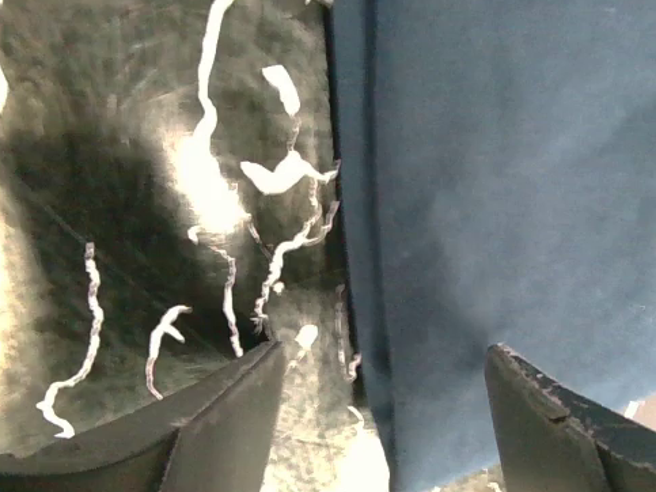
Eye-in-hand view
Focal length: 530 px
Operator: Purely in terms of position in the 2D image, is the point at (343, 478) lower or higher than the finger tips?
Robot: The point at (343, 478) is lower in the 2D image.
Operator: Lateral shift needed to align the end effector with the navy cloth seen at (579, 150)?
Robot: It's 0.064 m to the right.
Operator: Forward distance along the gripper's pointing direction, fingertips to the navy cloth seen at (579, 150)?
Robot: 0.065 m from the fingertips.
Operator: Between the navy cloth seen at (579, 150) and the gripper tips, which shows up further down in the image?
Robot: In the image, the gripper tips appear further down.
